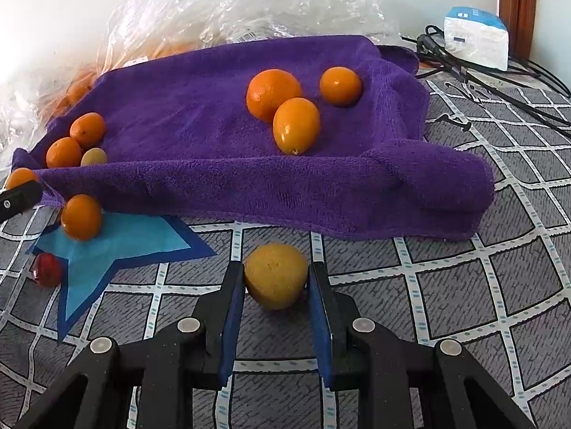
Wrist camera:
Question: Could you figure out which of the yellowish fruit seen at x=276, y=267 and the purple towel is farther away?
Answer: The purple towel

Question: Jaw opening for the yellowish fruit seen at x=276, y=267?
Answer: Roughly 1.0 inches

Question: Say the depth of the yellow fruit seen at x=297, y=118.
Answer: Roughly 7.1 inches

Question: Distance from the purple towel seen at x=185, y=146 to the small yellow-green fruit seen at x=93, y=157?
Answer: Roughly 3.2 inches

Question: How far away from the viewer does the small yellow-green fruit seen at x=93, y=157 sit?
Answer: Roughly 8.2 inches

